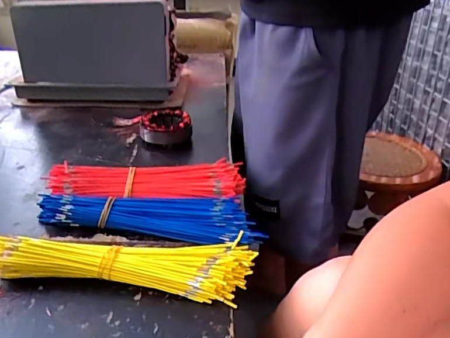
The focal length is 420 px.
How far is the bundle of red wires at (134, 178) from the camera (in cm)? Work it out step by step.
Edge pixels: (47, 178), (243, 178)
Actual size ≈ 26.3 cm
Size in the image = 243 - 47 = 196 px
Distance = focal length · actual size / size in the image = 420 · 26.3 / 196 = 56.4 cm
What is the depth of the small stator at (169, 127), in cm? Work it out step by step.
Edge pixels: (139, 127), (192, 127)
Actual size ≈ 9.2 cm
Size in the image = 192 - 139 = 53 px
Distance = focal length · actual size / size in the image = 420 · 9.2 / 53 = 72.9 cm
